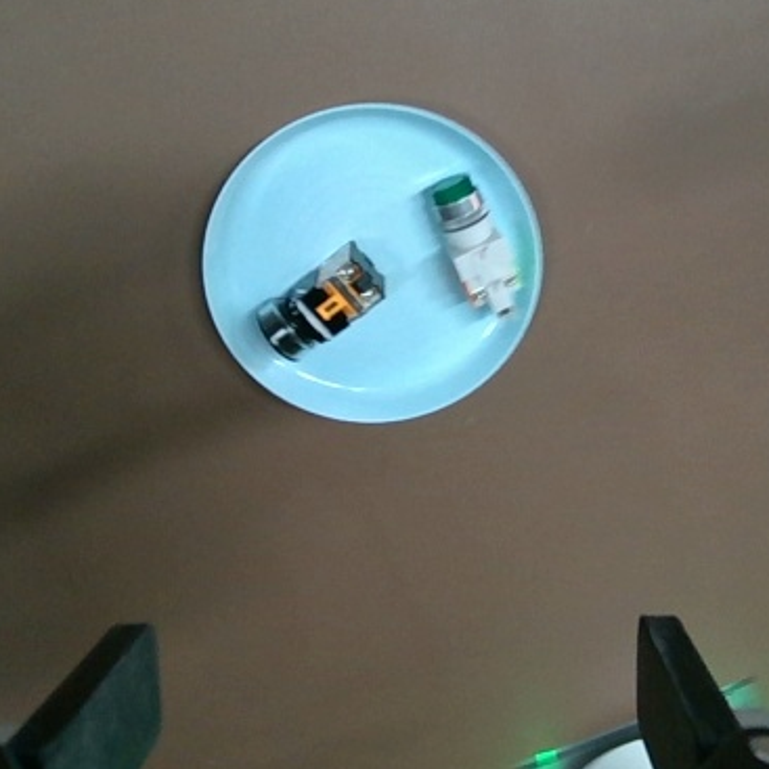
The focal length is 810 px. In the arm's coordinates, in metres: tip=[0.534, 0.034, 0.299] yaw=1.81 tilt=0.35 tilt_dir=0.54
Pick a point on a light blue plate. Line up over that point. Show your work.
Light blue plate: pixel (344, 174)
Where the gripper would land: (371, 211)
Offset right in the image ≈ -0.013 m
Offset up in the image ≈ 0.022 m
Image right, in the arm's axes = (cos(yaw), sin(yaw)) = (cos(1.81), sin(1.81)) = (-0.237, 0.972)
Image up, in the arm's axes = (-sin(yaw), cos(yaw)) = (-0.972, -0.237)
Move = offset right × image right + offset up × image up = -0.013 × (-0.237, 0.972) + 0.022 × (-0.972, -0.237) = (-0.018, -0.018) m
Goal = tip + move = (0.534, 0.034) + (-0.018, -0.018) = (0.516, 0.016) m
Length of the move = √((-0.018)² + (-0.018)²) = 0.025 m
Already lined up (within 0.02 m)? 0.025 ≥ 0.02, so no
